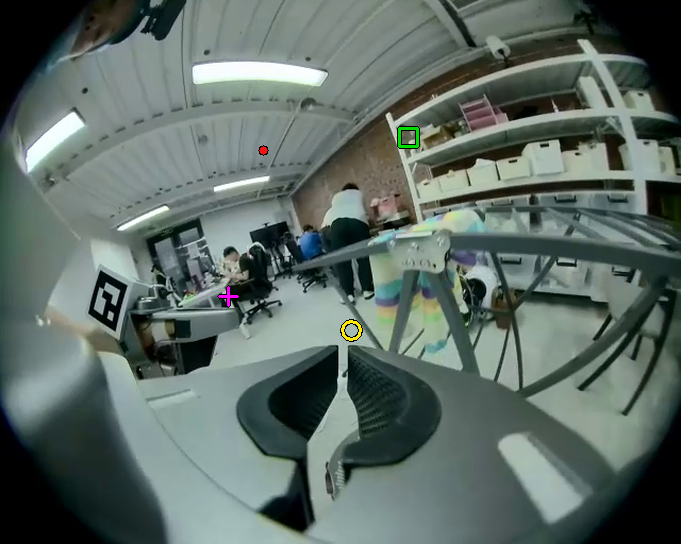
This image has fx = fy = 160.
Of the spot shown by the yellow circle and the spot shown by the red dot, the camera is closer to the spot shown by the yellow circle.
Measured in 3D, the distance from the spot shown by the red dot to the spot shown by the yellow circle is three hundred forty-two centimetres.
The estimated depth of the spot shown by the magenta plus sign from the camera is one hundred sixty-two centimetres.
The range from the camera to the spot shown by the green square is one hundred seventy-two centimetres.
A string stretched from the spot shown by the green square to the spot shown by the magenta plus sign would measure three hundred three centimetres.
